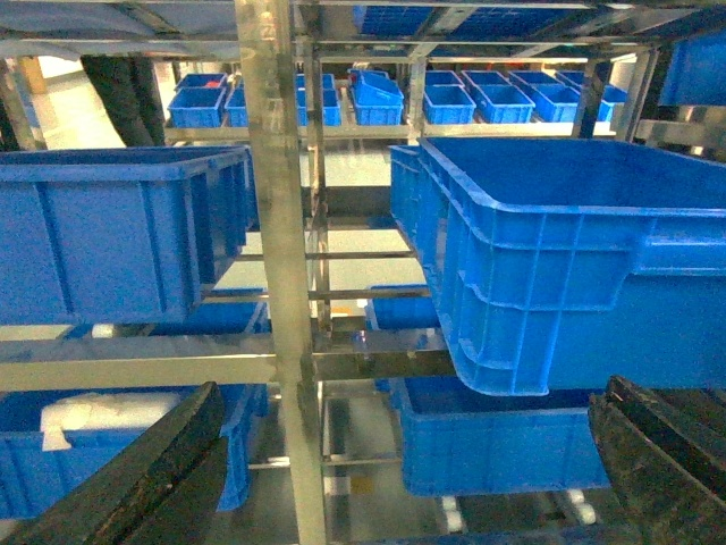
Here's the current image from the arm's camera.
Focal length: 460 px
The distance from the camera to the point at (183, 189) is 48.9cm.
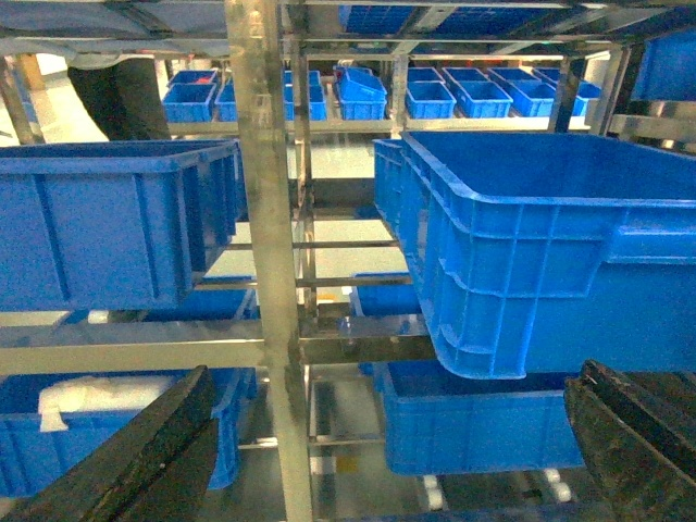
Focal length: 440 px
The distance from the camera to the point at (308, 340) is 47.0cm.
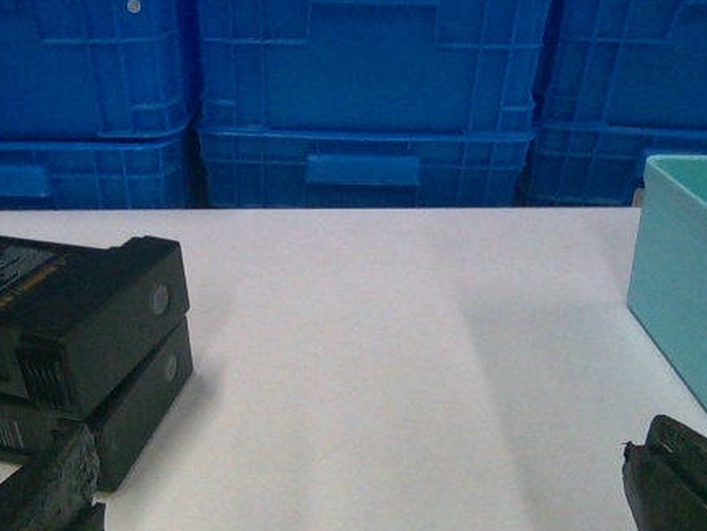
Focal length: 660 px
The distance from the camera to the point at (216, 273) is 46.6cm.
